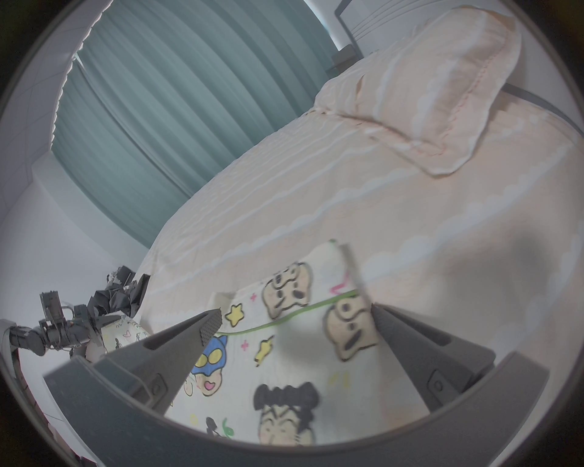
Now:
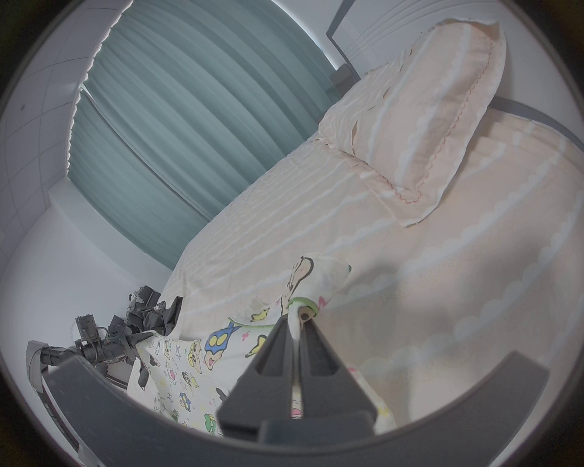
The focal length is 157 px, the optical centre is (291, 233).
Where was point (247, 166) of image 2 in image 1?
[235, 140]
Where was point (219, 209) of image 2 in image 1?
[201, 185]
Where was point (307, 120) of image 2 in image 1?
[302, 97]
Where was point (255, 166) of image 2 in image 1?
[243, 141]
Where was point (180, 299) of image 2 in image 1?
[147, 277]
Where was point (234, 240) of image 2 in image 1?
[209, 210]
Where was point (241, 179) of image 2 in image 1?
[227, 153]
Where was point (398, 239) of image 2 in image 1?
[426, 191]
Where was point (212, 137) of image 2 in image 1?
[200, 107]
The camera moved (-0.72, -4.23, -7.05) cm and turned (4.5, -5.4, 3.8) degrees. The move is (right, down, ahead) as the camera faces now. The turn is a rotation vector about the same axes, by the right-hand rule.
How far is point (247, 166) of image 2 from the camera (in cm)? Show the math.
In image 1: (235, 140)
Lens distortion: too large to triangulate
Depth by eye: about 127.7 cm
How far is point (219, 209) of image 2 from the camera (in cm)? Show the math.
In image 1: (201, 185)
Lens distortion: too large to triangulate
Depth by eye: about 153.8 cm
